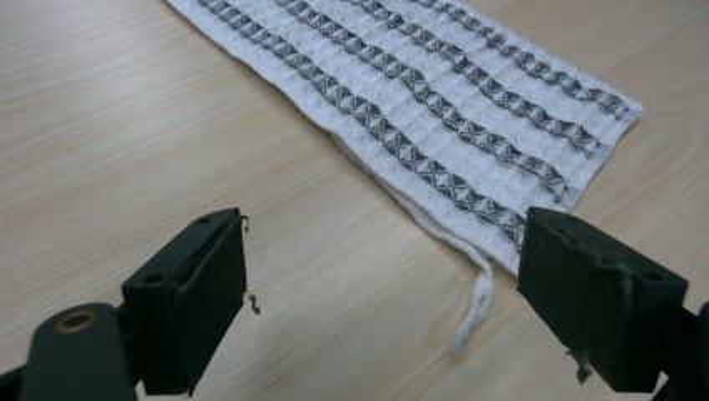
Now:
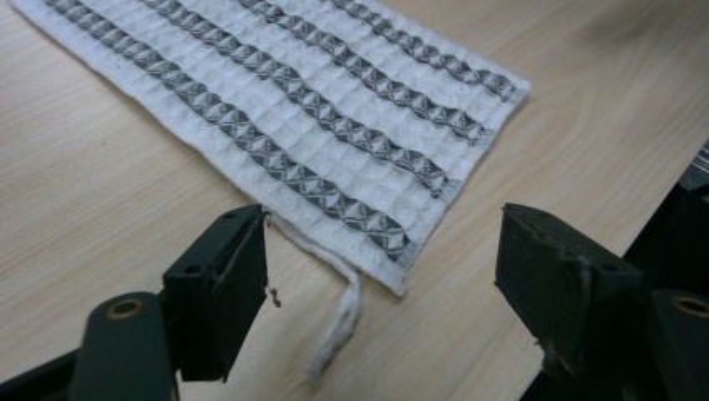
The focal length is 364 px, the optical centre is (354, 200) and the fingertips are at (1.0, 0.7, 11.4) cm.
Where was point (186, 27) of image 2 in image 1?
[314, 25]
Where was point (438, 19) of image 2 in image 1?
[544, 38]
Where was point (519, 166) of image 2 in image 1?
[634, 182]
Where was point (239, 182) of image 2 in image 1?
[376, 169]
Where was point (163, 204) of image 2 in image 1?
[302, 181]
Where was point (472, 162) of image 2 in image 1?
[590, 174]
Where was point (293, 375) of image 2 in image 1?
[431, 349]
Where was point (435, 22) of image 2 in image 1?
[542, 40]
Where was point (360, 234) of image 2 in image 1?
[493, 227]
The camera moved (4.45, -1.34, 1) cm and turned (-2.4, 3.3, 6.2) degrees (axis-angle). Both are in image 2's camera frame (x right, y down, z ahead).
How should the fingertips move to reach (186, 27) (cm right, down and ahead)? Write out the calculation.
Match in image 1: (314, 25)
Lens distortion: small
With the camera's turn undone = (314, 25) rotated by (2.4, -3.3, -6.2) degrees = (271, 11)
Shift in x = 271 - 186 = 85 px
Pixels from centre = 271 - 354 = -83 px
Depth = (focal length * move right - pixels from centre * move ahead) / shift = (364 * 4.45 - (-83) * 1) / 85 = (1619.8 - (-83)) / 85 = 1702.8 / 85 = 20.0 cm
Right of the camera = (x - centre x) * depth / focal length = (186 - 354) * 20.0 / 364 = -9.2 cm
Down from the camera = (y - centre y) * depth / focal length = (27 - 200) * 20.0 / 364 = -9.5 cm
Offset = (right, down, depth) - fingertips = (-9.2, -9.5, 20.0) - (1.0, 0.7, 11.4) = (-10.2, -10.2, 8.6) cm
Is that point where the fingertips would close? no
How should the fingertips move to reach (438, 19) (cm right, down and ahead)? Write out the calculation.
Match in image 1: (544, 38)
Lens distortion: small
With the camera's turn undone = (544, 38) rotated by (2.4, -3.3, -6.2) degrees = (503, 6)
Shift in x = 503 - 438 = 65 px
Pixels from centre = 503 - 354 = 149 px
Depth = (focal length * move right - pixels from centre * move ahead) / shift = (364 * 4.45 - 149 * 1) / 65 = (1619.8 - 149) / 65 = 1470.8 / 65 = 22.6 cm
Right of the camera: about 5.3 cm
Down from the camera: about -11.4 cm
Offset = (right, down, depth) - fingertips = (5.3, -11.4, 22.6) - (1.0, 0.7, 11.4) = (4.3, -12.1, 11.2) cm
Is that point where the fingertips would close? no
